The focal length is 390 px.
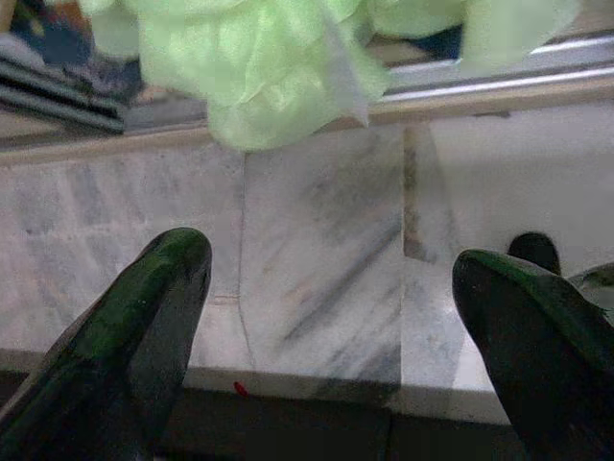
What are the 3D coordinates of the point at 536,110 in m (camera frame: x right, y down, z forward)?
(0.332, -0.175, 0.567)

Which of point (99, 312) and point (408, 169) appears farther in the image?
point (408, 169)

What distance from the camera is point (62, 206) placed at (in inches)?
31.62

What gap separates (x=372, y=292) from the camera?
65.8 centimetres

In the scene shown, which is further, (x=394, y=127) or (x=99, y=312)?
(x=394, y=127)

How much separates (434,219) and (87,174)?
669 millimetres

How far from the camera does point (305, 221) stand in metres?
0.678

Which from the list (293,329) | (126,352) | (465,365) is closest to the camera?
(126,352)

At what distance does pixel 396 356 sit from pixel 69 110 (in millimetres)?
649

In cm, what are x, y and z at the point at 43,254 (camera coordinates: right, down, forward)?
(-57.1, 5.2, 83.5)

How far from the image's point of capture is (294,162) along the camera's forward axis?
66.9cm

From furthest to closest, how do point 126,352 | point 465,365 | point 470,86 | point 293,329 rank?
1. point 293,329
2. point 465,365
3. point 470,86
4. point 126,352

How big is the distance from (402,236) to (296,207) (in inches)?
7.37

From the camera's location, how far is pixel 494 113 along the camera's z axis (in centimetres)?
58.8

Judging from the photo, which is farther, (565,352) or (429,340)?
(429,340)

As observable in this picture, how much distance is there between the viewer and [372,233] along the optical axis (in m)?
0.650

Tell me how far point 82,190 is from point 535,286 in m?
0.877

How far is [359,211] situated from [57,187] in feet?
2.063

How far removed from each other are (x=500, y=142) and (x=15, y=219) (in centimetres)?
96.2

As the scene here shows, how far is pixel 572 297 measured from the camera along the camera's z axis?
70 millimetres

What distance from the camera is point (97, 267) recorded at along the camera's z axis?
2.602 ft

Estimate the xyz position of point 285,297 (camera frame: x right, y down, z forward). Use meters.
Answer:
(-0.044, 0.121, 0.712)

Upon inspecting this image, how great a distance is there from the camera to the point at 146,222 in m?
0.754
